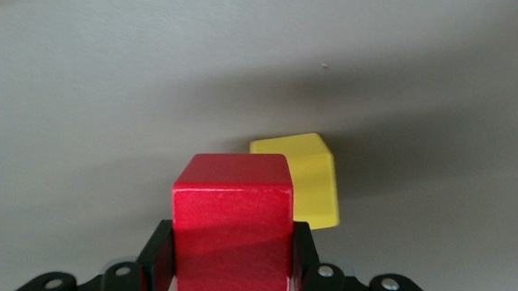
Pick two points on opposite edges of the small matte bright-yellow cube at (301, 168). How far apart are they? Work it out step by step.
Real span ≈ 6.8 cm
Edges: (281, 137), (338, 224)
Span in the image = √((338 - 281)² + (224 - 137)²) = 104 px
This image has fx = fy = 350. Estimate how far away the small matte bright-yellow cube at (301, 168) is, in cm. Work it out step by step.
Distance from the camera = focal length · real span / span in the image = 350 · 6.8 / 104 = 22.9 cm
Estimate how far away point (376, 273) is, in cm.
27.8
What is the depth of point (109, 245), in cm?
26.9
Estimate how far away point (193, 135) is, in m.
0.251
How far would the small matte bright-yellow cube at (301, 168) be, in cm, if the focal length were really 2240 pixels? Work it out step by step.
Distance from the camera = focal length · real span / span in the image = 2240 · 6.8 / 104 = 146.5 cm
